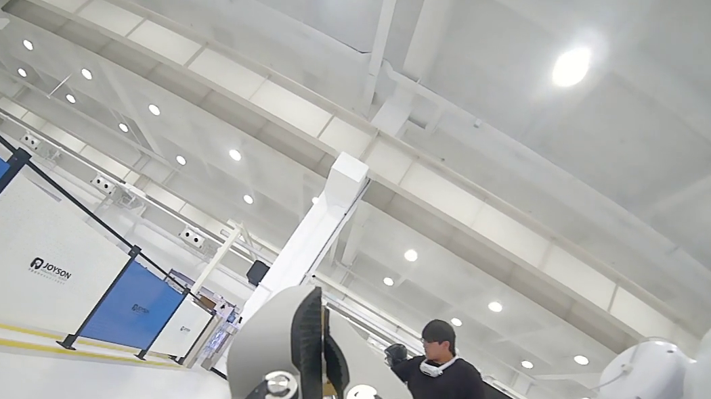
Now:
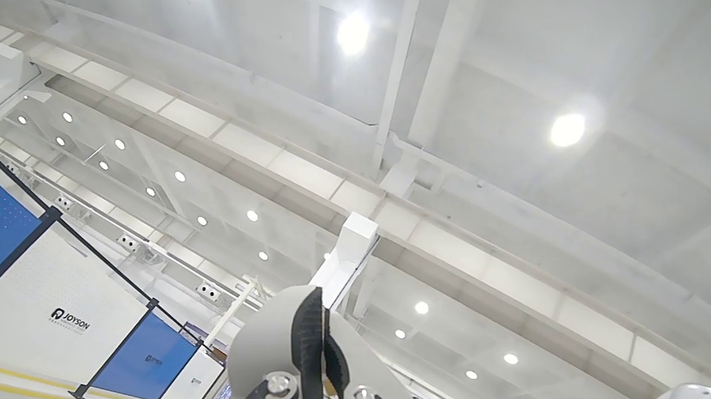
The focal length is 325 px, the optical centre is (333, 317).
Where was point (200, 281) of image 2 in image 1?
[182, 226]
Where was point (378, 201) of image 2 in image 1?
[369, 140]
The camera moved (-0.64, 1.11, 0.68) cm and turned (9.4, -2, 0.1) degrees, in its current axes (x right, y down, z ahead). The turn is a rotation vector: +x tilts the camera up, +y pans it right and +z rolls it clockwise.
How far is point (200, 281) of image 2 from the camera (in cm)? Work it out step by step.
Match in image 1: (182, 226)
Lens distortion: small
With the camera's turn undone = (182, 226) rotated by (-9.4, 2, -0.1) degrees = (200, 283)
Parallax in y = 283 − 281 = 2 px, too small to triangulate
Depth ≈ 691.2 cm
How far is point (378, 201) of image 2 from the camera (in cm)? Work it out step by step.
Match in image 1: (369, 140)
Lens distortion: small
With the camera's turn undone = (369, 140) rotated by (-9.4, 2, -0.1) degrees = (377, 203)
Parallax in y = 203 − 201 = 2 px, too small to triangulate
Depth ≈ 456.1 cm
